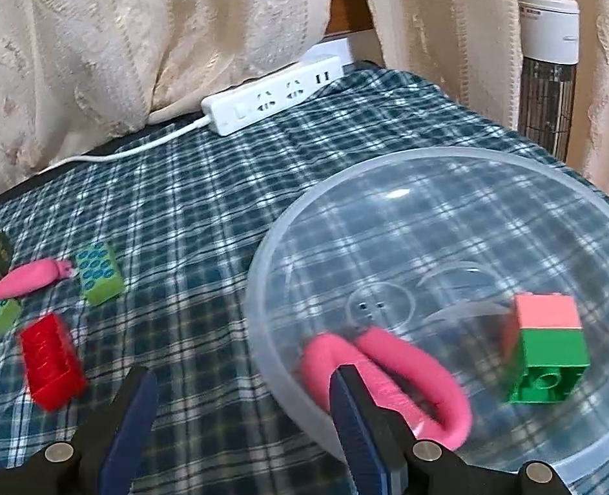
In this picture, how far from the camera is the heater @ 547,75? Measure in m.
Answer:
0.485
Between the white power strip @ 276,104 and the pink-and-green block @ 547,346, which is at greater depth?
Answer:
white power strip
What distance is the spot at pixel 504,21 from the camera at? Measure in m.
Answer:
0.414
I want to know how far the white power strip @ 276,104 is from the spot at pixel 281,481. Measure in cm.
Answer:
41.3
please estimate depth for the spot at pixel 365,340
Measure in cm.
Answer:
18.4
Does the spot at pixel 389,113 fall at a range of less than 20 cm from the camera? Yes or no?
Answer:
no
